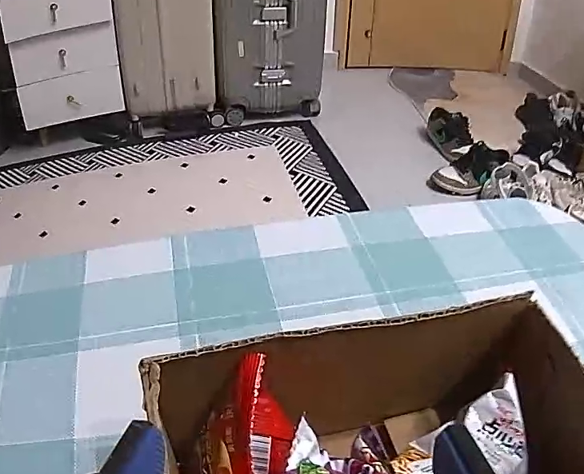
Operator: How much distance separates the camera from the teal checked tablecloth at (87, 312) (millimetres)? Answer in a sentence.
Robot: From the viewpoint of this photo, the teal checked tablecloth at (87, 312) is 414 millimeters away.
Operator: Find the depth of the open cardboard box at (575, 378). Measure in millimetres. Answer in a sentence.
Robot: From the viewpoint of this photo, the open cardboard box at (575, 378) is 236 millimeters away.
Operator: I'd like the distance from the camera to point (448, 321). Measure in millimetres. Tell me briefly.
Robot: Point (448, 321) is at a depth of 261 millimeters.
Operator: Measured from the camera, is the red pack at (242, 440) farther than point (583, 165)? Write 1 for yes and 0 for no.
Robot: 0
Operator: depth check: point (511, 27) vs point (37, 88), which is farther
Answer in a sentence.
Robot: Between point (511, 27) and point (37, 88), the more distant from the lens is point (511, 27).
Operator: Tell me how far it is between the teal checked tablecloth at (87, 312) and the open cardboard box at (575, 378). Measure in millimetres. Answer in a sentence.
Robot: Going straight from the teal checked tablecloth at (87, 312) to the open cardboard box at (575, 378) covers 388 millimeters.
Operator: Measure how far point (171, 376) and the red pack at (242, 440) are from each other. Measure in millimetres. Answer in a sentence.
Robot: In the real scene, point (171, 376) and the red pack at (242, 440) are separated by 48 millimeters, point to point.
